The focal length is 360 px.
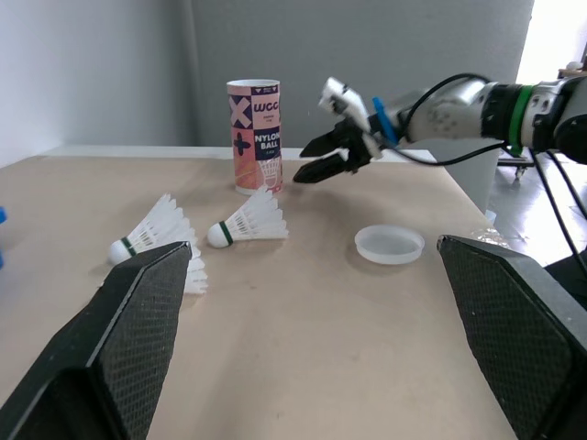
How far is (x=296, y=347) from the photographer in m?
0.25

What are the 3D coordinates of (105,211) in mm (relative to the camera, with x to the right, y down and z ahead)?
(-248, -8, 469)

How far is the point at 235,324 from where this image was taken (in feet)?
0.90

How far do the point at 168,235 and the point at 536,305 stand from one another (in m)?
0.34

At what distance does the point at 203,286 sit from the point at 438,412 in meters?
0.20

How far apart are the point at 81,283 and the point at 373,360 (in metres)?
0.26

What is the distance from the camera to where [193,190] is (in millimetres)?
533

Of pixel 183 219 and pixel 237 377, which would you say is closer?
pixel 237 377

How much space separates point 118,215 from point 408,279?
13.85 inches

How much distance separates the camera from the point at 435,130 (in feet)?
1.43

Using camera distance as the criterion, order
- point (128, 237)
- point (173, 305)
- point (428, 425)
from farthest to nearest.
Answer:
point (128, 237) → point (428, 425) → point (173, 305)

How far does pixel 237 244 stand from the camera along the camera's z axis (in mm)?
386

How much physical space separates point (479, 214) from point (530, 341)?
416mm

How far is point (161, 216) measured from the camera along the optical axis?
369mm

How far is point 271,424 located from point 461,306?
0.507 feet

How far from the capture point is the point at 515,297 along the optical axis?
6.9cm

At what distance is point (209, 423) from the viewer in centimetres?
20.3

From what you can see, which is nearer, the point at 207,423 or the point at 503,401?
the point at 503,401

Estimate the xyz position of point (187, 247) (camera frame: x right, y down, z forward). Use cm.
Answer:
(-3.0, 0.8, 10.0)

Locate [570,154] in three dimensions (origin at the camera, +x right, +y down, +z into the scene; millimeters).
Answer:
(258, -59, 338)

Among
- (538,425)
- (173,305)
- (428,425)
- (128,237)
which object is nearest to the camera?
(538,425)

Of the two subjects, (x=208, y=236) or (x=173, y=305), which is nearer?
(x=173, y=305)

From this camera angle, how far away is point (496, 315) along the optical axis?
0.07 meters
